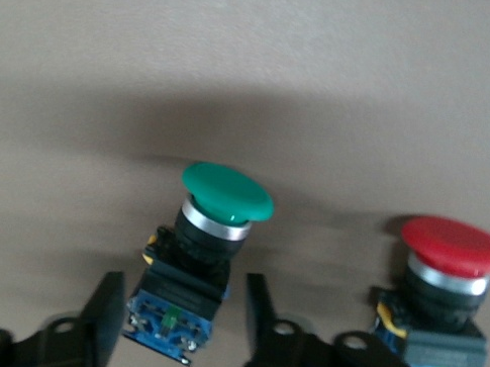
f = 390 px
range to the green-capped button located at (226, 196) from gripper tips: 0.05 m
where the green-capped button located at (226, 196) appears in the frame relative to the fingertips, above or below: Above
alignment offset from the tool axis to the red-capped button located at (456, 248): Right: 0.10 m, up: 0.02 m
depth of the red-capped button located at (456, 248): 0.15 m
